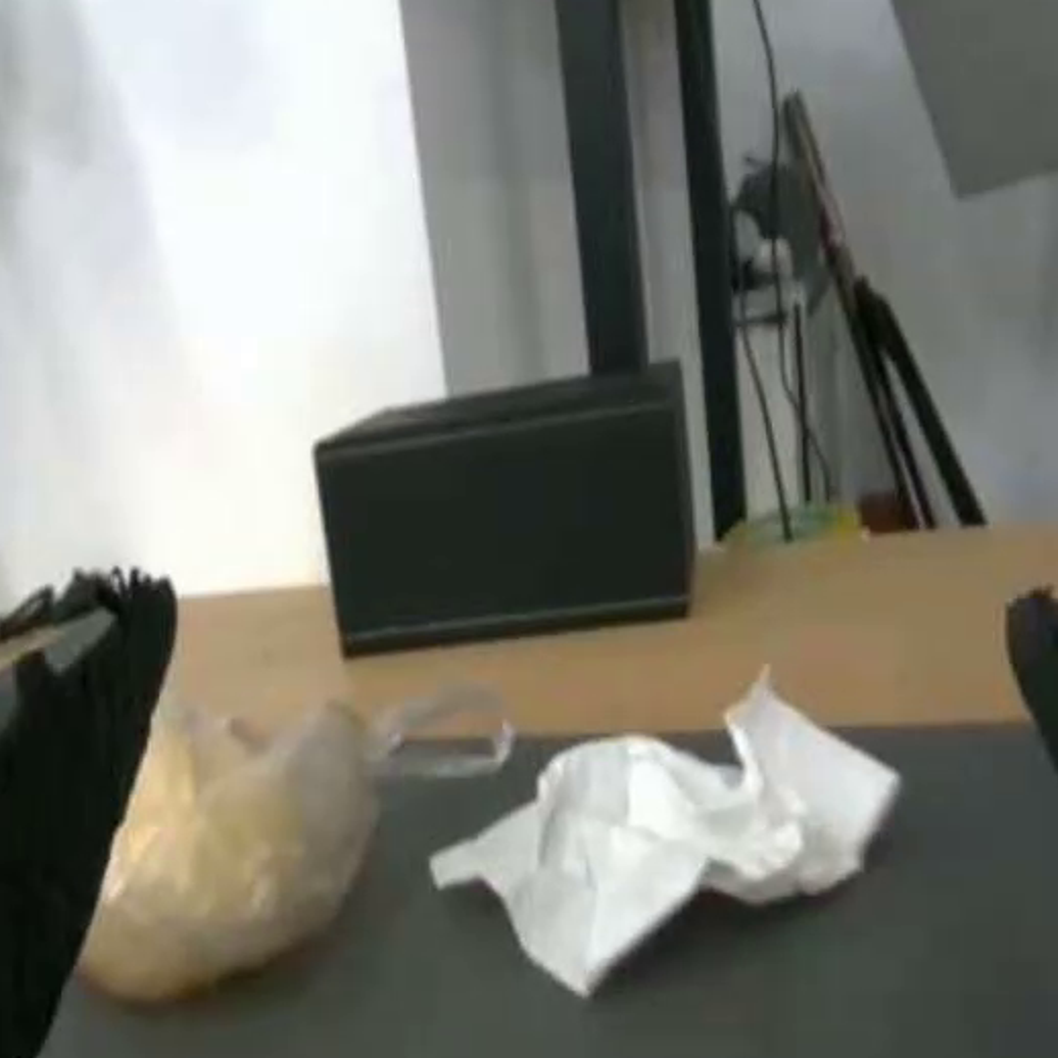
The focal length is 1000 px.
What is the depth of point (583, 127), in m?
0.767
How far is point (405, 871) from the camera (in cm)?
34.6
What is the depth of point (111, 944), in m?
0.286
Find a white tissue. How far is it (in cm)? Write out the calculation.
Position in the image: (636, 822)
Edge pixels: (505, 903), (856, 749)
Span in pixels = √((856 − 505)² + (903 − 749)²) = 383 px
Actual span ≈ 11.9 cm
Distance from the camera = focal length × actual span ÷ span in pixels = 1000 × 11.9 ÷ 383 = 31.1 cm
